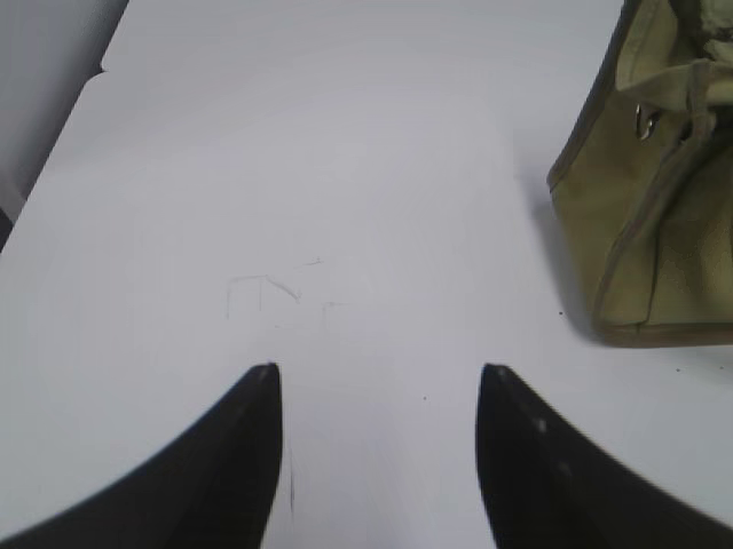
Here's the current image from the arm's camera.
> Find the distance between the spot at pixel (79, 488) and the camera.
12.1 inches.
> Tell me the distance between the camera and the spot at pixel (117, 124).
21.0 inches.
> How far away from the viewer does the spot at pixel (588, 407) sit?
13.3 inches.
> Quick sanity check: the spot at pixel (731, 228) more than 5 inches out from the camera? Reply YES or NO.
YES.
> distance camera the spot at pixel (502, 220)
17.4 inches.
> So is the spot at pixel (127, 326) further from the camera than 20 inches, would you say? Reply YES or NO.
NO.
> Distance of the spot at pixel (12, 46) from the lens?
19.8 inches.
